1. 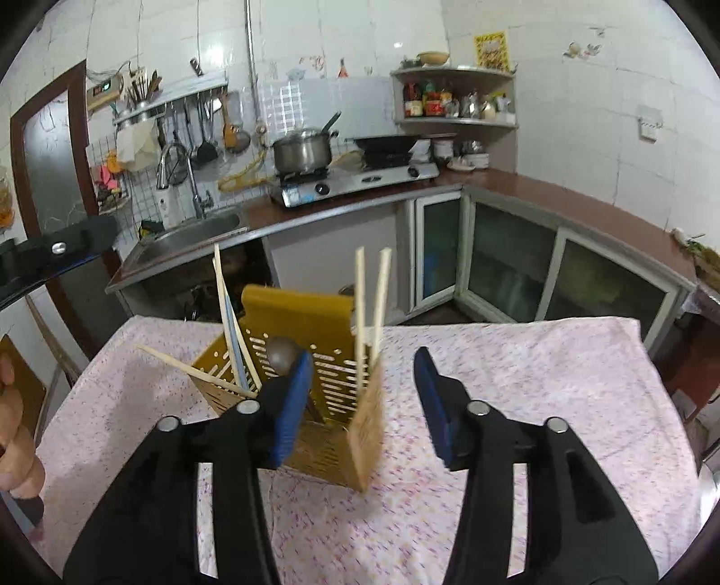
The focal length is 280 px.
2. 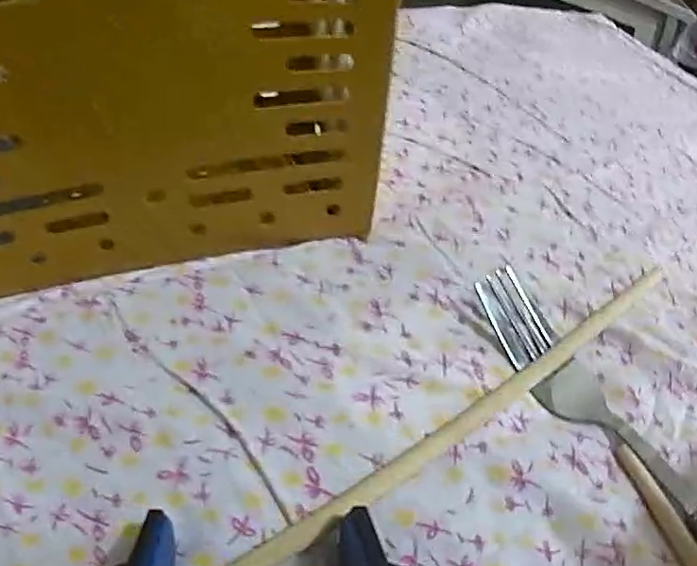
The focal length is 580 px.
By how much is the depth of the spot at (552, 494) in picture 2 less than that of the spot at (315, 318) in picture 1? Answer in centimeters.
7.6
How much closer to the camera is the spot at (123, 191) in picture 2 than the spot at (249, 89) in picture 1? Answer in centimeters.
88.5
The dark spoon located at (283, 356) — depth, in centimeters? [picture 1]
21.6
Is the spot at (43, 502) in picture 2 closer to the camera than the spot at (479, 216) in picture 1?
yep
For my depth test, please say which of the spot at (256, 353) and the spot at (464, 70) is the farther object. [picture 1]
spot at (464, 70)
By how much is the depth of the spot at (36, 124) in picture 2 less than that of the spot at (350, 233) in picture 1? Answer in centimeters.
97.8
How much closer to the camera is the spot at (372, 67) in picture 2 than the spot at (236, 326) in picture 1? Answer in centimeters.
8.4
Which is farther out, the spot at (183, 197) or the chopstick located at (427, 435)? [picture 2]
spot at (183, 197)
